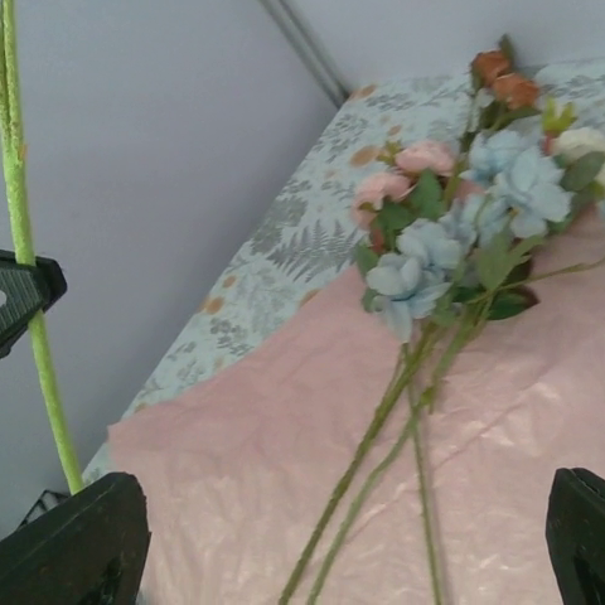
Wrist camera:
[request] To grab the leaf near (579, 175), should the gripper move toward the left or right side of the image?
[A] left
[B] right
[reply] [B]
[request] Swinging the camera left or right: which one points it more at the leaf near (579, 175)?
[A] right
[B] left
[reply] [A]
